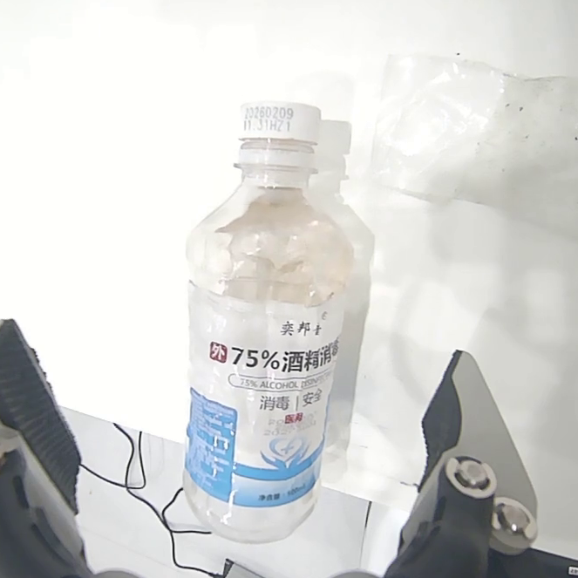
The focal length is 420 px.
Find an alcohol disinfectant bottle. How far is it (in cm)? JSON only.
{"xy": [268, 323], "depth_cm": 14.8}
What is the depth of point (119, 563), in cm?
144.7
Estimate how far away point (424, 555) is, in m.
0.071
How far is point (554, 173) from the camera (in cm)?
14.3
